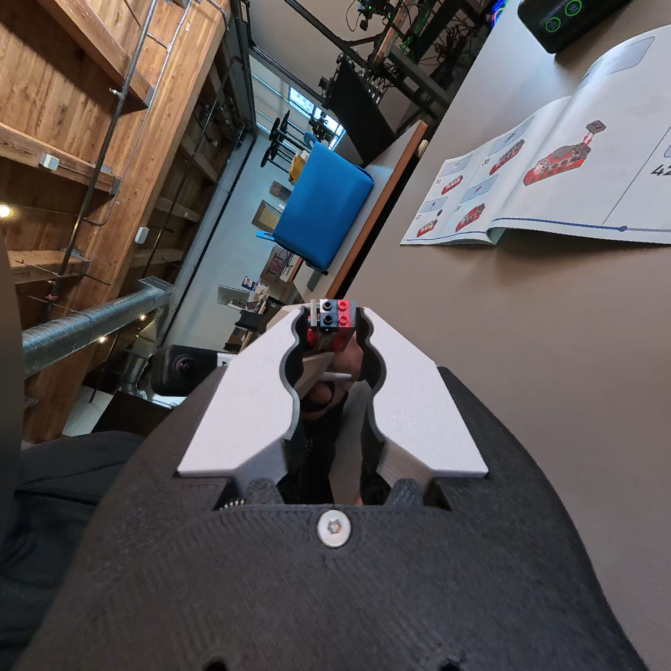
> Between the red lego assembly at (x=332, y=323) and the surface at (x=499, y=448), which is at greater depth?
The red lego assembly at (x=332, y=323) is farther.
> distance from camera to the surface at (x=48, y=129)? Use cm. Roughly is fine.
The camera is 283 centimetres from the surface at (x=48, y=129).
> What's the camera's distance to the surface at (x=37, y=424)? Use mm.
Approximately 4086 millimetres.
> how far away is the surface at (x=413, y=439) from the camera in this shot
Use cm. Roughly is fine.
Close to 7 centimetres.
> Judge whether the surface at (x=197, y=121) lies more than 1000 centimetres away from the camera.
No
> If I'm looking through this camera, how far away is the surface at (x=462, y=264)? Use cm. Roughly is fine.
Around 27 centimetres.
